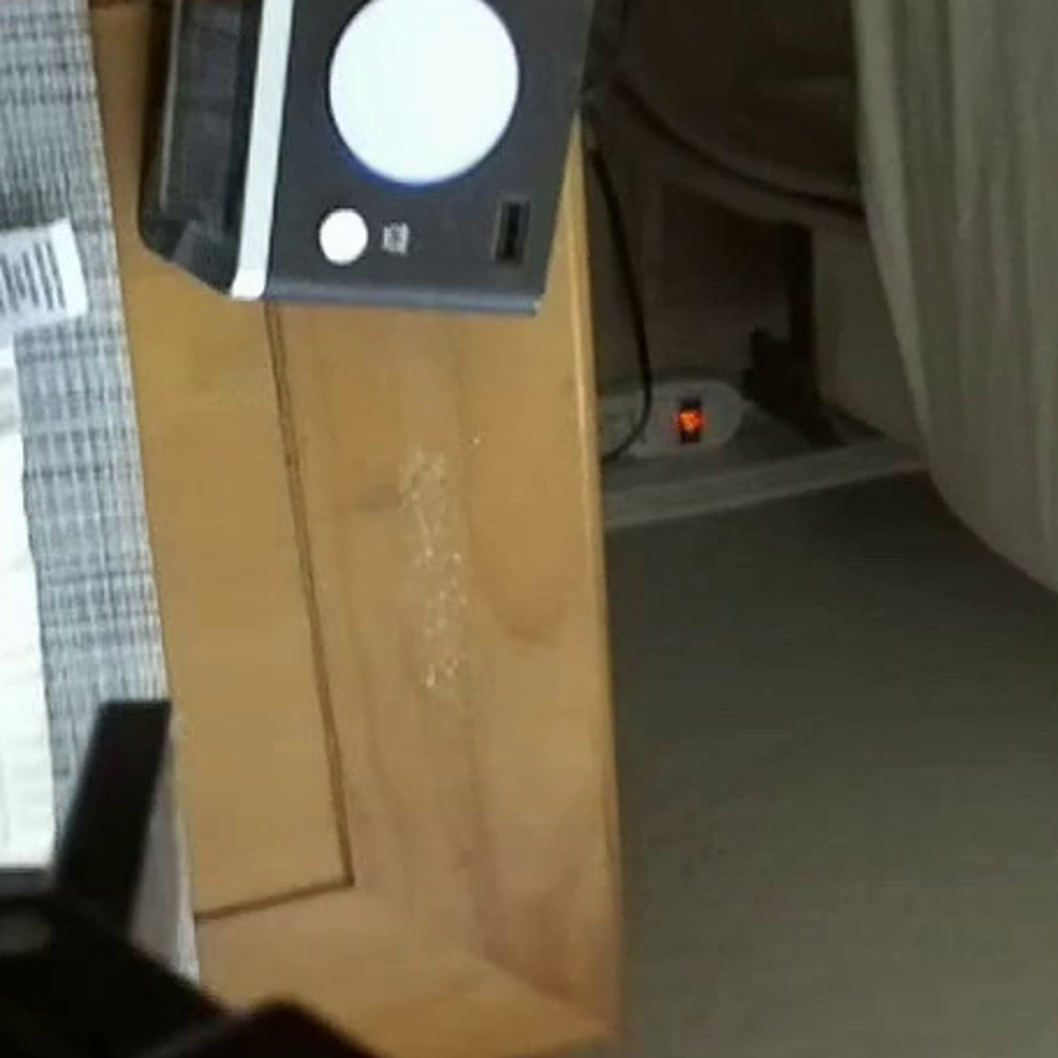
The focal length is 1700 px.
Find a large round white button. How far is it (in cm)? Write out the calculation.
Position in the image: (422, 86)
Opposite edges: (354, 152), (493, 13)
Span in pixels = sqrt((493 - 354)**2 + (152 - 13)**2) = 197 px
Real span ~ 3.9 cm
Distance = focal length * real span / span in pixels = 1700 * 3.9 / 197 = 33.7 cm
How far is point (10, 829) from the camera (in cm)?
46.9
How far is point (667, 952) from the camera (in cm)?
67.8
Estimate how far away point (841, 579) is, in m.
0.99
